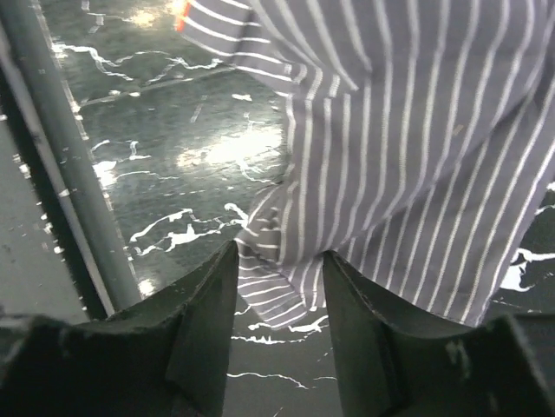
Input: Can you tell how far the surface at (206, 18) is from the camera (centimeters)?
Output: 13.9 centimeters
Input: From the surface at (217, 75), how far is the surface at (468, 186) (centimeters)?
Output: 12.2 centimeters
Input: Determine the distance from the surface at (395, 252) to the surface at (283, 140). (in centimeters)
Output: 7.4 centimeters
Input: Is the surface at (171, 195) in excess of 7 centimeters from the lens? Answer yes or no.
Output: yes
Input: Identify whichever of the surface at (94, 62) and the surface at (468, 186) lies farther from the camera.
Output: the surface at (94, 62)
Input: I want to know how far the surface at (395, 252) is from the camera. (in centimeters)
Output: 15.8 centimeters
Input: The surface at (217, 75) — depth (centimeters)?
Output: 15.7 centimeters
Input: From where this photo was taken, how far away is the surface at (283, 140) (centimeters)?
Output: 16.1 centimeters
